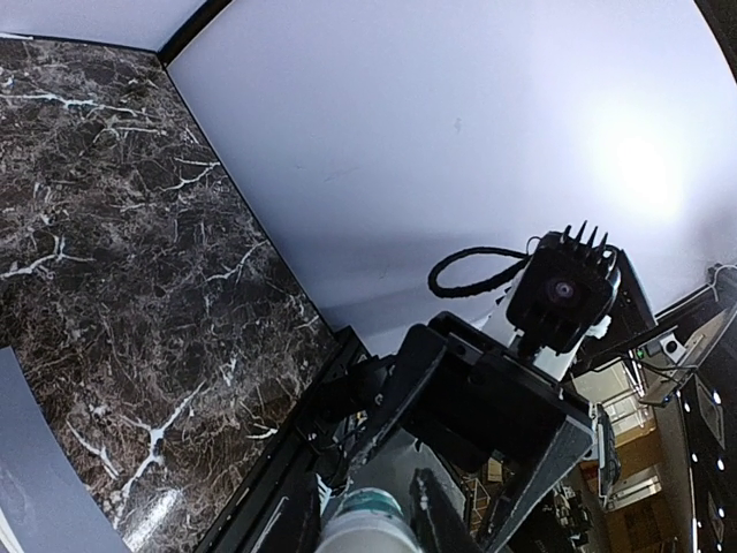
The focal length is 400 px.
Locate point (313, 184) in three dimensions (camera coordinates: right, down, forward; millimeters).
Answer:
(-86, -178, 741)

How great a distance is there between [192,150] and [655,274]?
2.897 feet

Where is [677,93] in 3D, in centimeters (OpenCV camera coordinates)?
(56.5, -32.6, 48.7)

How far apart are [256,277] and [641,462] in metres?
6.094

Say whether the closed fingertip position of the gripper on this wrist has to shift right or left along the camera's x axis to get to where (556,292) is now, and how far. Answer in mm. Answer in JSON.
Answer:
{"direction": "right", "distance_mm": 80}

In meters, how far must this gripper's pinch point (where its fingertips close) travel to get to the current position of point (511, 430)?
0.124

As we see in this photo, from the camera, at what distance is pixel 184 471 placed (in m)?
0.358

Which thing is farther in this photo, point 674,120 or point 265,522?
point 674,120

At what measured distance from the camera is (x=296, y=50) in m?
0.665

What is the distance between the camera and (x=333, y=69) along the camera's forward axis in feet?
2.165

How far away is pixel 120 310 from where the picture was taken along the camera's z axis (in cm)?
38.6

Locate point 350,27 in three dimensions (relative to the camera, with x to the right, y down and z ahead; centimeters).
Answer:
(-1.5, -45.9, 62.5)

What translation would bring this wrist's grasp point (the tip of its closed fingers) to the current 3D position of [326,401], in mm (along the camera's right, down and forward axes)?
(-52, 136, 495)

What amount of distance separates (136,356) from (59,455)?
14.6cm

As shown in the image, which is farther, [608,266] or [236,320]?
[236,320]

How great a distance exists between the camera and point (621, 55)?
0.504m

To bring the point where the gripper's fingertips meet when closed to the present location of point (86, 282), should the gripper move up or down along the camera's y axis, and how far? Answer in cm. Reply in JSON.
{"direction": "up", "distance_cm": 4.9}

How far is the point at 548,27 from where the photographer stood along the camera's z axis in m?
0.529

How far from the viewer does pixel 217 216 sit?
617 millimetres

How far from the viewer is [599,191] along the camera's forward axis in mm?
594

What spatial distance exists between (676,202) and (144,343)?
860 mm

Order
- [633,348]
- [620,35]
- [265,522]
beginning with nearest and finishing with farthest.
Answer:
[265,522], [620,35], [633,348]

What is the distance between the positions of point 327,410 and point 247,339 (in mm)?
165

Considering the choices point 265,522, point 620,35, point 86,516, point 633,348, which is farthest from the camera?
point 633,348

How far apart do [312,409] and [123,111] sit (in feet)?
1.836

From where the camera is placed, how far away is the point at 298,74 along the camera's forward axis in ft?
2.231

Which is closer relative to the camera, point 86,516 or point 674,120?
point 86,516
